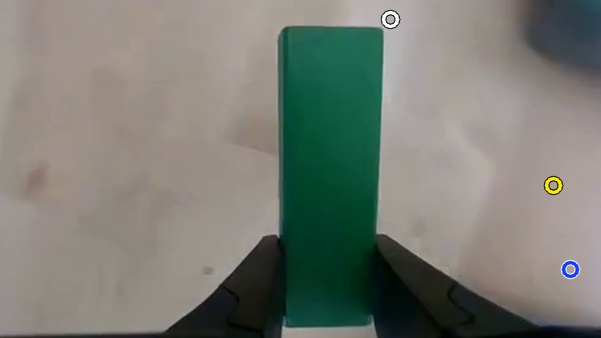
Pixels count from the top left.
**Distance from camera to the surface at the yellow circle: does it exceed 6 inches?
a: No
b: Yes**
b

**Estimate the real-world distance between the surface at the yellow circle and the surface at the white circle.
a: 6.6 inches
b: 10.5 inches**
a

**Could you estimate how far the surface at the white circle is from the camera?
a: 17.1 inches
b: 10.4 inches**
b

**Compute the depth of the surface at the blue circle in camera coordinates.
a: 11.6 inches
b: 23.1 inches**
a

